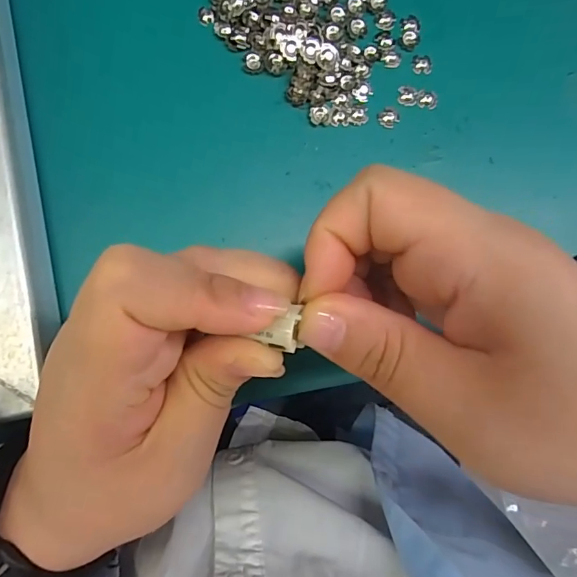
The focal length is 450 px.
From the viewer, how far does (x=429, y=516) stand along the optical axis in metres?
0.244

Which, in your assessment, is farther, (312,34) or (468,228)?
(312,34)

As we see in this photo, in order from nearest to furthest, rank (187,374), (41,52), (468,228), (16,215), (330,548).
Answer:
(468,228) → (187,374) → (16,215) → (41,52) → (330,548)

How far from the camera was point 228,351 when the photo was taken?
12.8 cm

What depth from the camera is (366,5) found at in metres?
0.221

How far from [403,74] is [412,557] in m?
0.226

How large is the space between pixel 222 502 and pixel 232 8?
10.14 inches

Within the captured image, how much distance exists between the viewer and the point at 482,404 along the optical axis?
107 mm

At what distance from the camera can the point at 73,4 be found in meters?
0.210

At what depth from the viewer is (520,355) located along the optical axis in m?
0.104

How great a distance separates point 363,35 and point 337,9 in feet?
0.057

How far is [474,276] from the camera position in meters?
0.108

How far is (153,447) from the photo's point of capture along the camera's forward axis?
0.419ft

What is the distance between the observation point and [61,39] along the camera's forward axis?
205 millimetres

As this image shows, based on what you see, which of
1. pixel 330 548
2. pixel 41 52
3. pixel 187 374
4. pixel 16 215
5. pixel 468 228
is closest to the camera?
pixel 468 228

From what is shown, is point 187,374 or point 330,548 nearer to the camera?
point 187,374

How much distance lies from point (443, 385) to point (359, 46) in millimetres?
178

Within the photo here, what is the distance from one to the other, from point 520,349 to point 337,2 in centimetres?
19.4

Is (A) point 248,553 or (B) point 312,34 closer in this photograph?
(B) point 312,34

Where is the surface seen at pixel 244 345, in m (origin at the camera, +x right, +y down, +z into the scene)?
(-0.012, 0.016, 0.127)

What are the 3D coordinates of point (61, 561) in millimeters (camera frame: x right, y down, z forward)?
(-75, 91, 149)

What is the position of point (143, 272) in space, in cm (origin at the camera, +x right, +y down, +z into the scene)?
(-3.3, -0.4, 10.2)

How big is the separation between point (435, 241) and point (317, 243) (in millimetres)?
32
